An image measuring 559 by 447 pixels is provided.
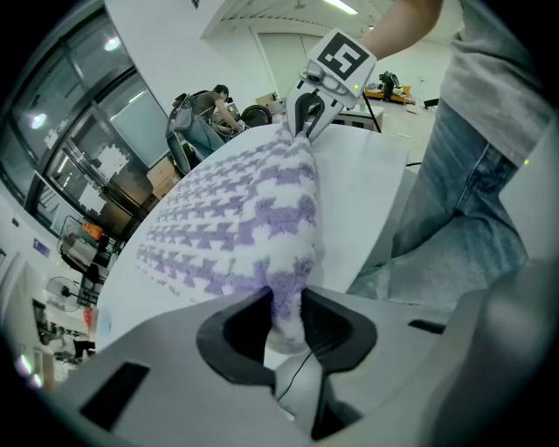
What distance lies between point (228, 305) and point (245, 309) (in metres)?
0.01

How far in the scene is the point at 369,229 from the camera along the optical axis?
0.13 metres

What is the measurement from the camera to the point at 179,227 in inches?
8.45

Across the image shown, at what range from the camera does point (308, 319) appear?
84 mm

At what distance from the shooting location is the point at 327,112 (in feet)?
0.61

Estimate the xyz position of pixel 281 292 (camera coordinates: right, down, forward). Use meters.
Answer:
(-0.001, 0.055, 0.097)

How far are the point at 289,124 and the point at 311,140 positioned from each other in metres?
0.06

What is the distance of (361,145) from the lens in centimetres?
20.9

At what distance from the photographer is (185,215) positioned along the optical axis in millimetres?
233

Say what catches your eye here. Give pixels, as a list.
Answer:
- towel [236,219]

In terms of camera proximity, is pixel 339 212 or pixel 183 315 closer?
pixel 183 315

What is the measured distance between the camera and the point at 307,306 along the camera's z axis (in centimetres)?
8.6

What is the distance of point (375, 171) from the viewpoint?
16.6 cm

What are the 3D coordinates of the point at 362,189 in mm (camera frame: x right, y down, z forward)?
(104, -43, 155)

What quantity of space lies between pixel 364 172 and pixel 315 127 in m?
0.12

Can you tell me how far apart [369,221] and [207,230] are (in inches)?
8.60

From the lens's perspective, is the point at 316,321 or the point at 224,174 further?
the point at 224,174
